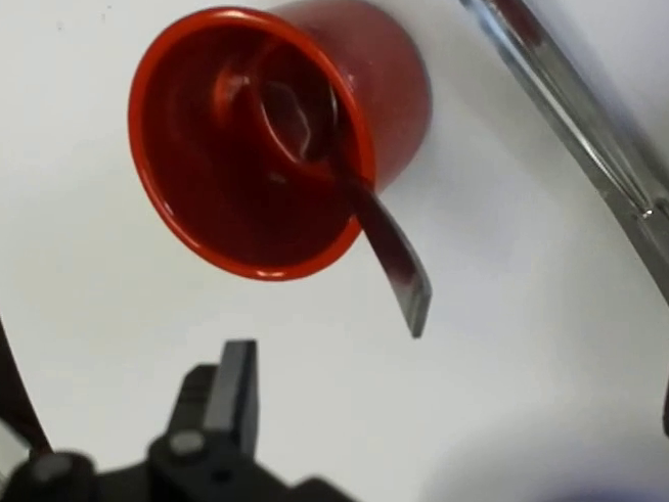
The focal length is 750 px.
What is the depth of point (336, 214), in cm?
27.5
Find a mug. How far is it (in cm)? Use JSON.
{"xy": [393, 87], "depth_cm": 26.0}
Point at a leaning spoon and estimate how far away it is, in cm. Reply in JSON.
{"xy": [395, 256], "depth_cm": 20.1}
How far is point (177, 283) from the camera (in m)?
0.398
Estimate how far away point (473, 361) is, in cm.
33.8
